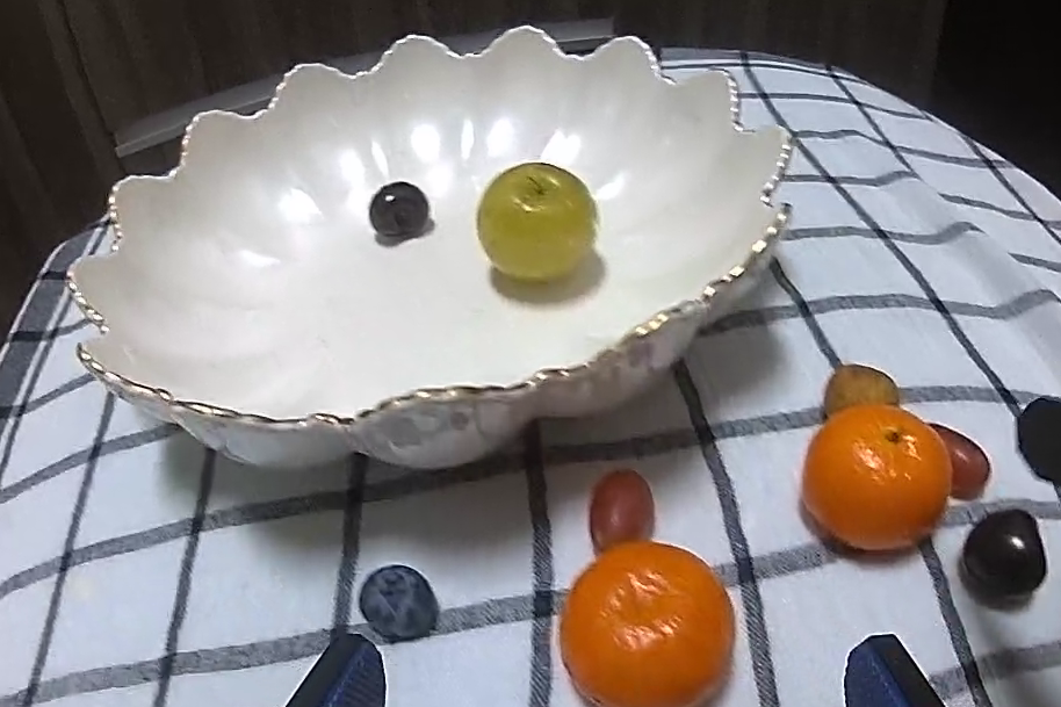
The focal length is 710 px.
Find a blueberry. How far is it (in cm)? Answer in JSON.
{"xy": [392, 599], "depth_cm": 19.3}
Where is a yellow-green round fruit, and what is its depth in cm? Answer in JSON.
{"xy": [535, 222], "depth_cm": 25.7}
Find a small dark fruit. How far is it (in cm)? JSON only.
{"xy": [1005, 563], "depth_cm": 18.5}
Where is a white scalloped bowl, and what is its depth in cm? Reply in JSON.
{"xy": [251, 311], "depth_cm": 28.4}
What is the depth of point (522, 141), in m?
0.349
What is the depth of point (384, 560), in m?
0.216
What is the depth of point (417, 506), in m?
0.229
